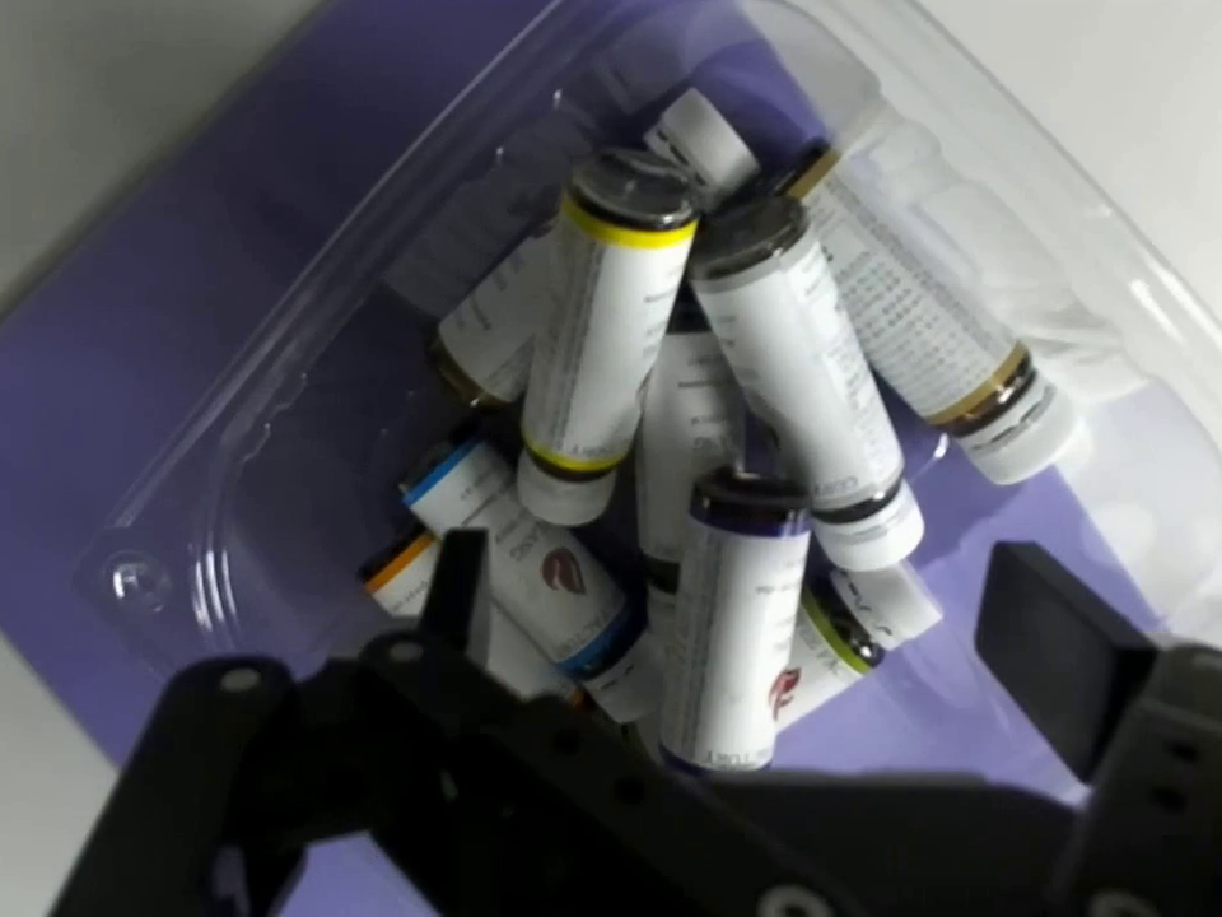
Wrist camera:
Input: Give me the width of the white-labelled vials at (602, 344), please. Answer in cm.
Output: Maybe 2.2 cm.
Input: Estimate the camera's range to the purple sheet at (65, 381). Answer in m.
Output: That's 0.244 m.
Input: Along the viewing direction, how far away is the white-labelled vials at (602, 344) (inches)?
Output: It's roughly 6.7 in from the lens.
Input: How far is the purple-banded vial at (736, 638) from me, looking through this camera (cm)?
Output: The purple-banded vial at (736, 638) sits about 17.9 cm away.
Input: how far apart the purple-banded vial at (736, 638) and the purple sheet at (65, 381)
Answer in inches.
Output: Estimated: 7.3 in.
